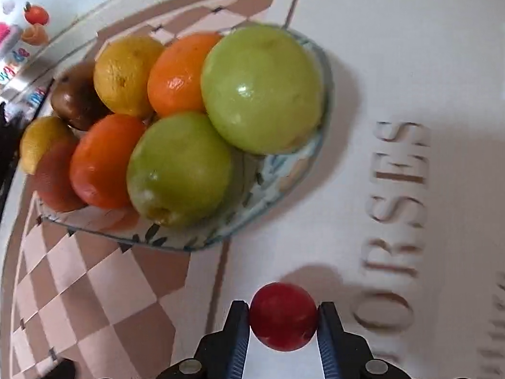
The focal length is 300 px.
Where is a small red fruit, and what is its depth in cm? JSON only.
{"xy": [282, 312], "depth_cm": 11.3}
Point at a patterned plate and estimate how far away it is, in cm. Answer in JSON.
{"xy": [261, 182], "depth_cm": 15.3}
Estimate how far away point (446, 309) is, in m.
0.123
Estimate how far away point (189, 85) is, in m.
0.140
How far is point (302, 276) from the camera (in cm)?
14.9
